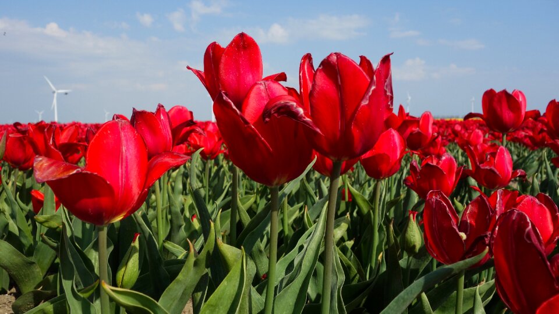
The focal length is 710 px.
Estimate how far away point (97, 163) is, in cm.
44.4
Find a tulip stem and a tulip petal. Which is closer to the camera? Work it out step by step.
Tulip stem: at (375, 225), depth ≈ 76.0 cm
Tulip petal: at (240, 67), depth ≈ 50.1 cm
Depths: 50.1 < 76.0
Answer: tulip petal
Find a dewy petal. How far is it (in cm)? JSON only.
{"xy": [120, 161], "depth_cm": 44.9}
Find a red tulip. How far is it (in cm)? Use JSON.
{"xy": [106, 174], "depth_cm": 44.5}
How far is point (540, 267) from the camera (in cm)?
36.8
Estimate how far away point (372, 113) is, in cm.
42.9
